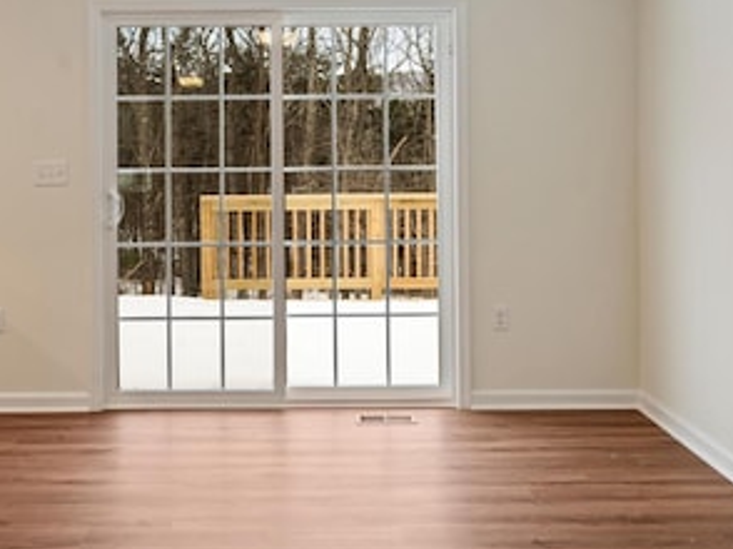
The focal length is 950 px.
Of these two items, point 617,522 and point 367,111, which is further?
point 367,111

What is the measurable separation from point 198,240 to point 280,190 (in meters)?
0.49

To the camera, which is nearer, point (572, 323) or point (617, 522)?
point (617, 522)

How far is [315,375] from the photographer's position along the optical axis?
194 inches

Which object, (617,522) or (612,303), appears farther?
(612,303)

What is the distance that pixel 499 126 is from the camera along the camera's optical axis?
4712 millimetres

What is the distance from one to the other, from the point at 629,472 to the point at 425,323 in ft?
4.37

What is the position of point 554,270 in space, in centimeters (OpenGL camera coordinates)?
(91, 3, -482)

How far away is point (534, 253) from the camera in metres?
4.81

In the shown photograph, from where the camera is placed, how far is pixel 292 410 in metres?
4.79

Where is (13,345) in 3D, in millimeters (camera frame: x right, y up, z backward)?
(-1741, -351, -4626)

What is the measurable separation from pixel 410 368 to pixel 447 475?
3.78ft

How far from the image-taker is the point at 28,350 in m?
4.64

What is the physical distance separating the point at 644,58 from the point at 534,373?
5.32 ft

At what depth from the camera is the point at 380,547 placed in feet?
10.4

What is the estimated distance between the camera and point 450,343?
491 cm

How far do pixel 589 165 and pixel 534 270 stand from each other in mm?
582

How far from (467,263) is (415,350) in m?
0.55

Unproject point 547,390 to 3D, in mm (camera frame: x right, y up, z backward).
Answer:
(873, -550, -4897)

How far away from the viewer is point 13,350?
4629 millimetres

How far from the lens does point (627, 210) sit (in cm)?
483
